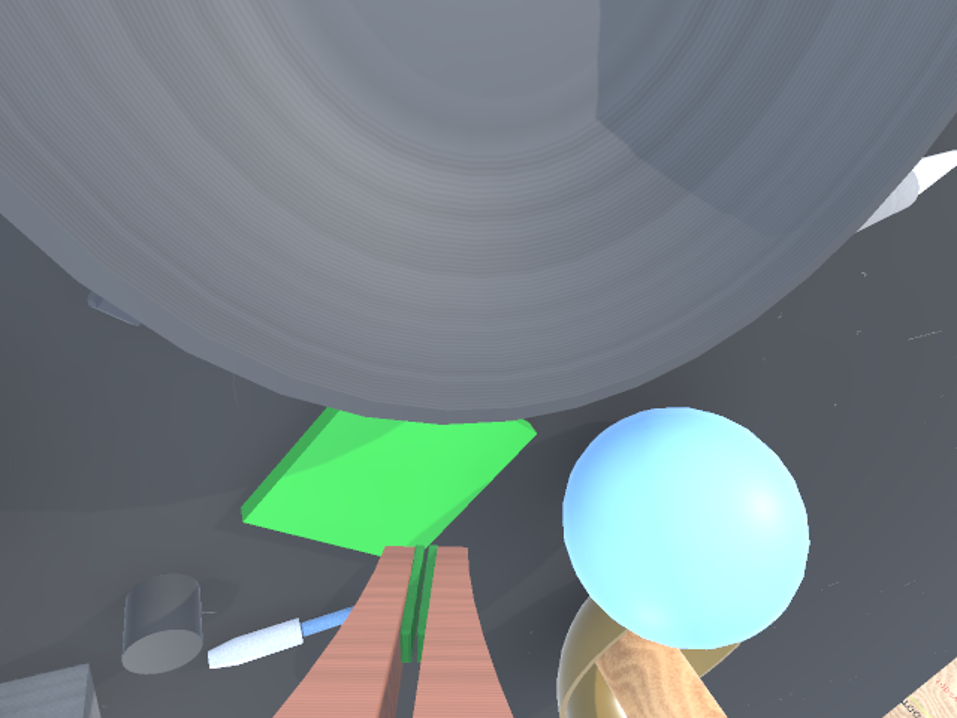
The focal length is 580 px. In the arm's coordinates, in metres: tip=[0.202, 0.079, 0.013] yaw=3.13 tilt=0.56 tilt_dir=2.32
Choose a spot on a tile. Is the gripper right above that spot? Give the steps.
Tile: at (382, 479)
Spot straight below the gripper: (394, 478)
Gap right in the image: about -0.003 m
Gap up in the image: about 0.001 m
Image right, in the arm's axes = (cos(yaw), sin(yaw)) = (cos(3.13), sin(3.13)) = (-1.000, 0.012)
Image up, in the arm's axes = (-sin(yaw), cos(yaw)) = (-0.012, -1.000)
Move = gap right * image right + gap up * image up = -0.003 * (-1.000, 0.012) + 0.001 * (-0.012, -1.000) = (0.003, -0.001) m
New position = tip + move = (0.202, 0.079) + (0.003, -0.001) = (0.205, 0.078) m
Length of the move = sqrt(0.003^2 + (-0.001)^2) = 0.003 m
Lined up (within 0.02 m)? 0.003 < 0.02, so yes
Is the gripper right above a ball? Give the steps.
Ball: at (685, 528)
Spot straight below the gripper: (394, 478)
Gap right in the image: about 0.059 m
Gap up in the image: about 0.003 m
Image right, in the arm's axes = (cos(yaw), sin(yaw)) = (cos(3.13), sin(3.13)) = (-1.000, 0.012)
Image up, in the arm's axes = (-sin(yaw), cos(yaw)) = (-0.012, -1.000)
Move = gap right * image right + gap up * image up = 0.059 * (-1.000, 0.012) + 0.003 * (-0.012, -1.000) = (-0.059, -0.002) m
New position = tip + move = (0.202, 0.079) + (-0.059, -0.002) = (0.143, 0.077) m
Length of the move = sqrt((-0.059)^2 + (-0.002)^2) = 0.059 m
Lined up (within 0.02 m)? 0.059 >= 0.02, so no
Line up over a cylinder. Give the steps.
Cylinder: at (655, 681)
Spot straight below the gripper: (394, 478)
Gap right in the image: about 0.086 m
Gap up in the image: about -0.116 m
Image right, in the arm's axes = (cos(yaw), sin(yaw)) = (cos(3.13), sin(3.13)) = (-1.000, 0.012)
Image up, in the arm's axes = (-sin(yaw), cos(yaw)) = (-0.012, -1.000)
Move = gap right * image right + gap up * image up = 0.086 * (-1.000, 0.012) + (-0.116) * (-0.012, -1.000) = (-0.085, 0.117) m
New position = tip + move = (0.202, 0.079) + (-0.085, 0.117) = (0.117, 0.196) m
Length of the move = sqrt((-0.085)^2 + 0.117^2) = 0.145 m
Lined up to begin with (within 0.02 m)? 0.145 >= 0.02, so no
